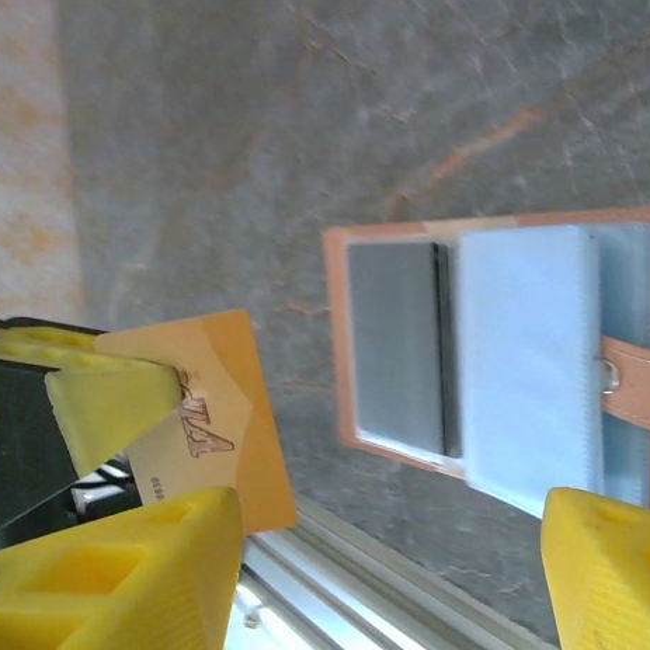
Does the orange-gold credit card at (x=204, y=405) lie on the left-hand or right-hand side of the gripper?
Left.
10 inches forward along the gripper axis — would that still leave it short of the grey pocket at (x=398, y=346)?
No.
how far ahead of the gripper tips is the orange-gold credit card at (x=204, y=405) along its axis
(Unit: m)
Roughly 0.090 metres.
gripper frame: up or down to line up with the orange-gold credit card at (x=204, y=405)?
Down.
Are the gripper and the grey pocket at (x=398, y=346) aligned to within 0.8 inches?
No.
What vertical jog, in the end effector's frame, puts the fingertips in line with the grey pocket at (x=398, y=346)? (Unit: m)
Down by 0.042 metres.
